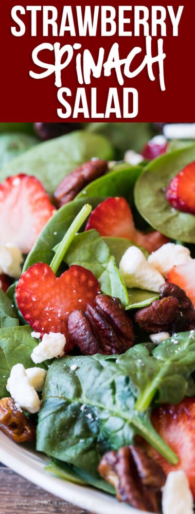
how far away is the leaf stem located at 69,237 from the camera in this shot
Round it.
32 cm

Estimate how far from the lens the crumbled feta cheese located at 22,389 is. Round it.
28 cm

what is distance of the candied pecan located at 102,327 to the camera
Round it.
29 cm

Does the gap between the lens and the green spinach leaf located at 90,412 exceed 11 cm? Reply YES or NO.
YES

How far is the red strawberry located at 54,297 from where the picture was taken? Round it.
31 cm

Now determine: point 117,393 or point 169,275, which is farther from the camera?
point 169,275

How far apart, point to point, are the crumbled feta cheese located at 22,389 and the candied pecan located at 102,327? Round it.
4 cm

